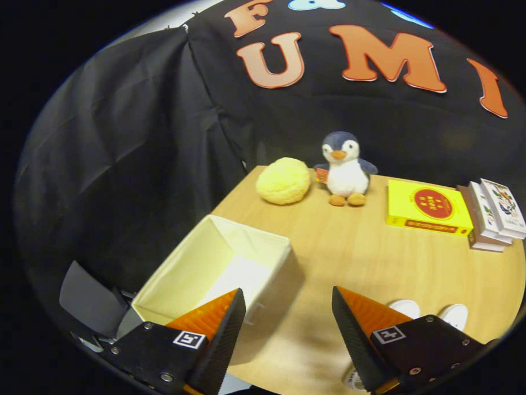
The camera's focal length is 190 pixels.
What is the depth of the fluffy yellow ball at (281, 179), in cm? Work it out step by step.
Physical span ≈ 14.3 cm
Edge pixels: (263, 170), (306, 192)
Span in the image = √((306 − 263)² + (192 − 170)²) = 48 px
Depth = focal length × physical span ÷ span in the image = 190 × 14.3 ÷ 48 = 56.6 cm
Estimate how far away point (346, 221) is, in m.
0.479
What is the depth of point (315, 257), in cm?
41.8
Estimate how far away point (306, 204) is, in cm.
55.9
